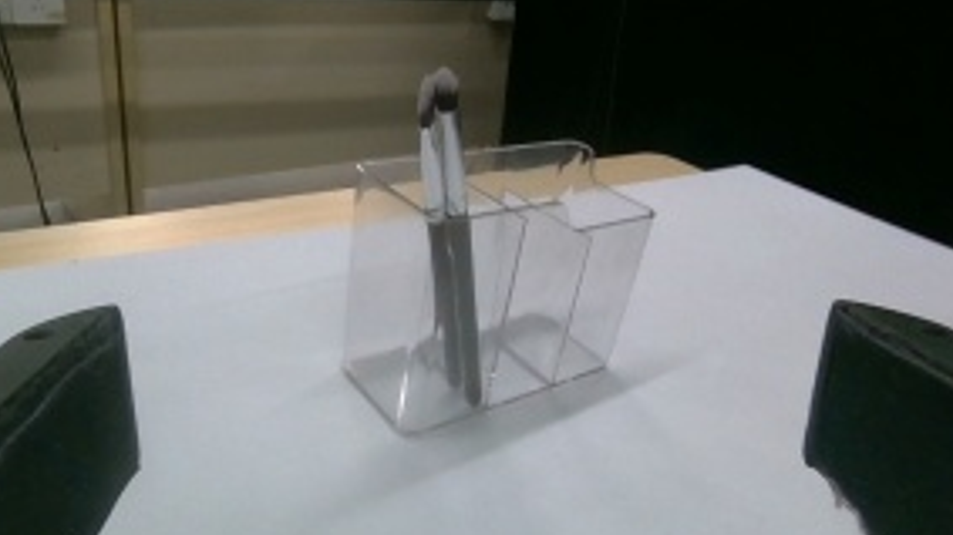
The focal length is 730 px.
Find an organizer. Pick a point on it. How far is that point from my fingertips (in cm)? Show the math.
Where the fingertips would meet: pixel (461, 334), depth: about 11.4 cm
Organizer: pixel (489, 291), depth: about 28.8 cm
Forward = object depth - fingertip depth = 28.8 - 11.4 = 17.4 cm
Right of the fingertips: about 2.6 cm
Down from the fingertips: about -0.5 cm
Total distance = sqrt(forward^2 + right^2 + down^2) = sqrt(17.4^2 + 2.6^2 + (-0.5)^2) = 17.6 cm
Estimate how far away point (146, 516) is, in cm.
25.6
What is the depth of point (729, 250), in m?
0.52
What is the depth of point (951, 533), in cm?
7.4
